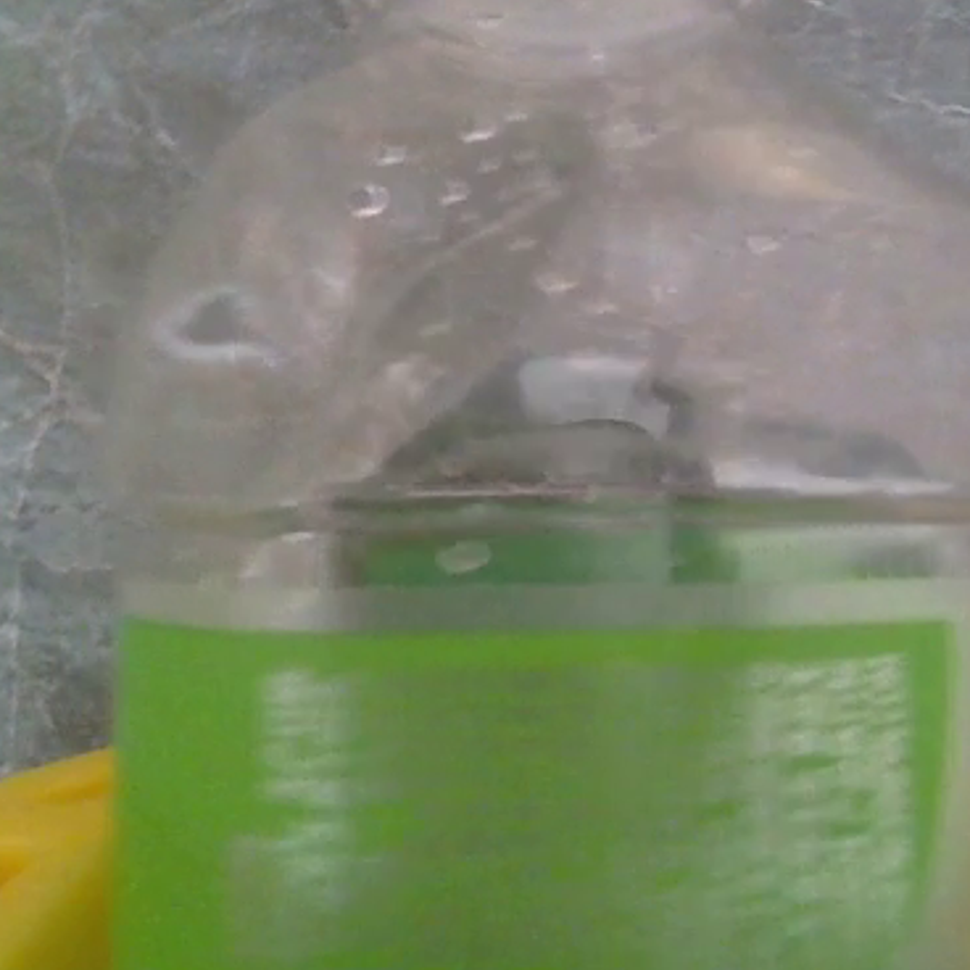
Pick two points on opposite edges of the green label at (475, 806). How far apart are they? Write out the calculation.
Physical size: about 4.6 cm
Edge pixels: (119, 806), (942, 806)
Size in pixels = 942 - 119 = 823 px
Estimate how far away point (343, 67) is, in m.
0.107
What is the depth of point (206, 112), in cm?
10.6
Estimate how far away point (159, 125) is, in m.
0.106
